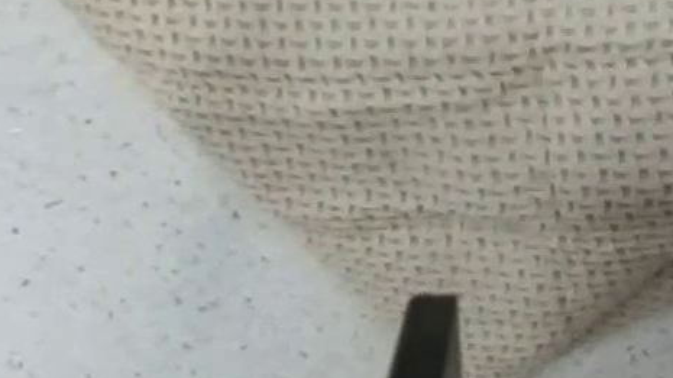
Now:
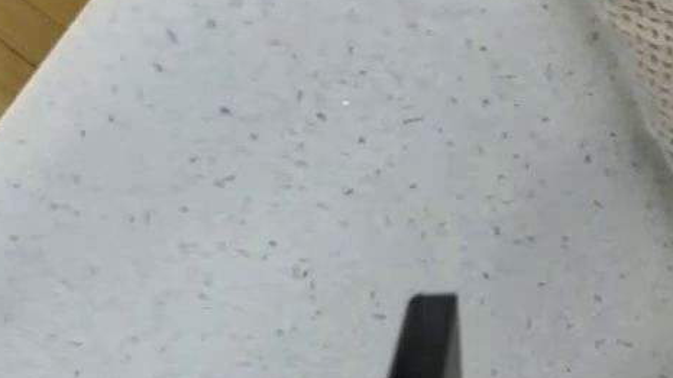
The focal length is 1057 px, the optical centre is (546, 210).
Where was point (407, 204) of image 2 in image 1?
[82, 287]
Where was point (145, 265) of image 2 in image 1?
out of view
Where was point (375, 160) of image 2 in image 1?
[34, 248]
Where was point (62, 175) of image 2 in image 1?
out of view
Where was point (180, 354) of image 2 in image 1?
out of view
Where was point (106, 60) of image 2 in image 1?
out of view
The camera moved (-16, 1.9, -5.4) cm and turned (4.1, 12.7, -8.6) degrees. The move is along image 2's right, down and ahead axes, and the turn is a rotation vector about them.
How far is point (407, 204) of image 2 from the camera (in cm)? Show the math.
Match in image 1: (82, 287)
Lens distortion: small
Without the rotation = (82, 287) rotated by (-4.1, -12.7, 8.6) degrees = (-250, 280)
Shift in x = -250 - 407 = -657 px
Pixels from centre = -250 - 546 = -796 px
Depth = (focal length · move right - pixels from centre · move ahead) / shift = (1057 · (-16) - (-796) · (-5.4)) / (-657) = (-16912 - 4298.4) / (-657) = -21210.4 / (-657) = 32.3 cm
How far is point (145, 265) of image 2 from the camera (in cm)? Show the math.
Match in image 1: out of view, so can't triangulate
Estimated depth ≈ 33.1 cm
